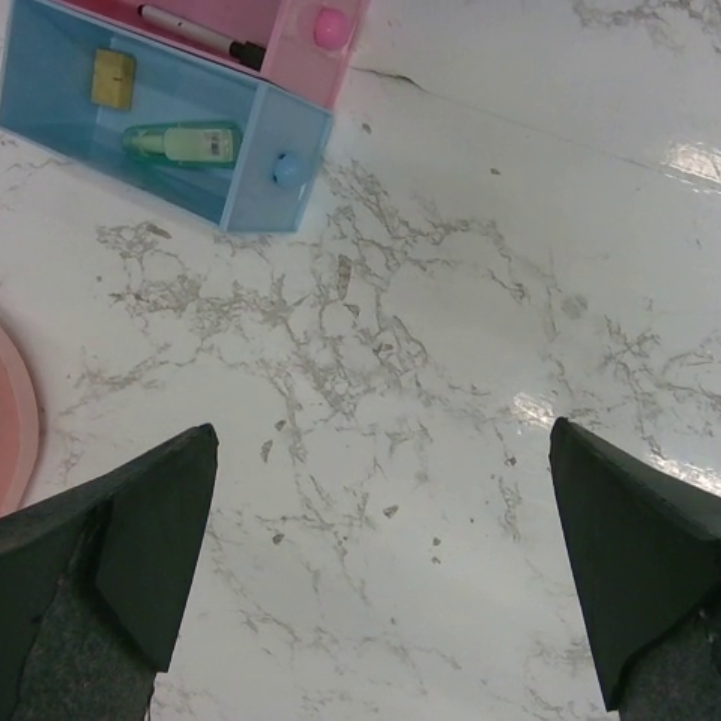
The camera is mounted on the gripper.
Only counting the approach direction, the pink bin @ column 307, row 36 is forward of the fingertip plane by 22.7 cm.
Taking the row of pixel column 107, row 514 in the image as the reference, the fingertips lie above it.
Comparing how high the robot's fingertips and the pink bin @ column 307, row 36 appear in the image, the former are lower.
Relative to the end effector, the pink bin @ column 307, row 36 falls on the left.
